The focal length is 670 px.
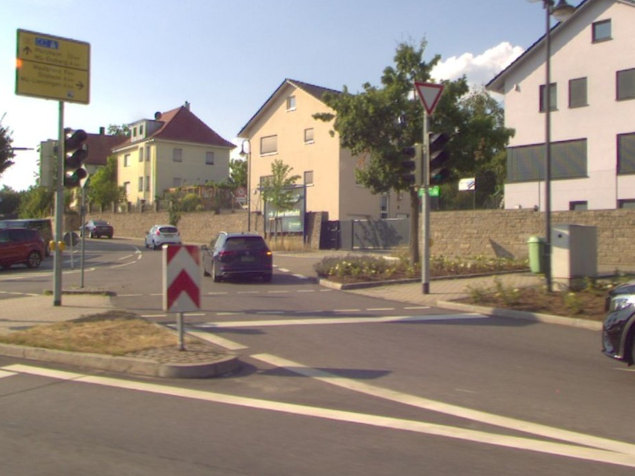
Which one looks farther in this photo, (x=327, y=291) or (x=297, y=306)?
(x=327, y=291)

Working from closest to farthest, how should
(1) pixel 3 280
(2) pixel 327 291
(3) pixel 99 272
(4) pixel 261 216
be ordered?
1. (2) pixel 327 291
2. (1) pixel 3 280
3. (3) pixel 99 272
4. (4) pixel 261 216

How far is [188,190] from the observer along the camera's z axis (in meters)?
60.0

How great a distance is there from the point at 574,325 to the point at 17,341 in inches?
316

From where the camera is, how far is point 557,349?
8.69m

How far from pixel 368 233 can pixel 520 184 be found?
27.0 feet

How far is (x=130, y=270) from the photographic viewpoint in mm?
24651

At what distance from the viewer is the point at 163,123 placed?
218 feet

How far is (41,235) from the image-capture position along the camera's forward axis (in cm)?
2763

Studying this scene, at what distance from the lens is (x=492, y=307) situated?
12.1 meters

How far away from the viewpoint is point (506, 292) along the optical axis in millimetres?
14362

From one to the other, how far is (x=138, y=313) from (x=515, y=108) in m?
28.0

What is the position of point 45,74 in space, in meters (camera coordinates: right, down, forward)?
(-5.44, -3.15, 13.04)

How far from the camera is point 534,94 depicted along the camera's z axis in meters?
34.3

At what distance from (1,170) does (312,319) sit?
132 ft

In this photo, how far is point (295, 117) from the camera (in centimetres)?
4710

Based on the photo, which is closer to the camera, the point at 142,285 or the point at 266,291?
the point at 266,291

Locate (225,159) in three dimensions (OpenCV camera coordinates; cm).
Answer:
(-944, -778, 6781)

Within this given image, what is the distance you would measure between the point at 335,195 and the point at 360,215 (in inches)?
109

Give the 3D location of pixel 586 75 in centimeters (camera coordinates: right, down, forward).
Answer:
(1285, -747, 3244)

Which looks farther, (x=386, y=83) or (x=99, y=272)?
(x=99, y=272)

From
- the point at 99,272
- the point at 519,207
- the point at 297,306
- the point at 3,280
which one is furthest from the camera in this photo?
the point at 519,207

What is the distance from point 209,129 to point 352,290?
5372 centimetres
